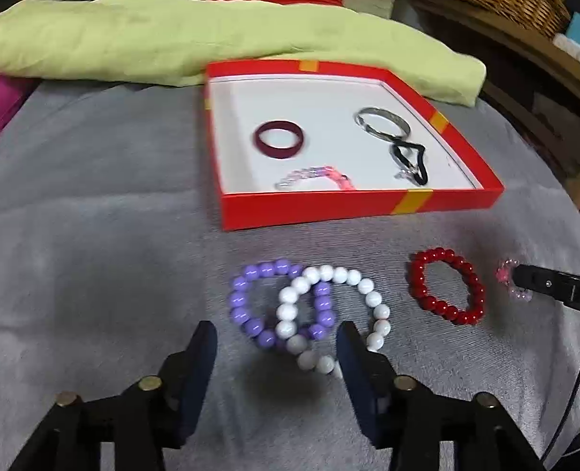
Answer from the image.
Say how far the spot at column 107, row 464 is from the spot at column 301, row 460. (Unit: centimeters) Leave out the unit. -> 9.9
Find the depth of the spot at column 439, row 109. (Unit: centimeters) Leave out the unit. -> 40.9
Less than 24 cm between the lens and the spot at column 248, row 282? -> Yes.
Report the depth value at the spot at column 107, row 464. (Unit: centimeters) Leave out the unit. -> 8.8
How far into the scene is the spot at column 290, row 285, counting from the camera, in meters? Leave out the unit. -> 0.168
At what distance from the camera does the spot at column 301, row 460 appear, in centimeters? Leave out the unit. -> 10.9
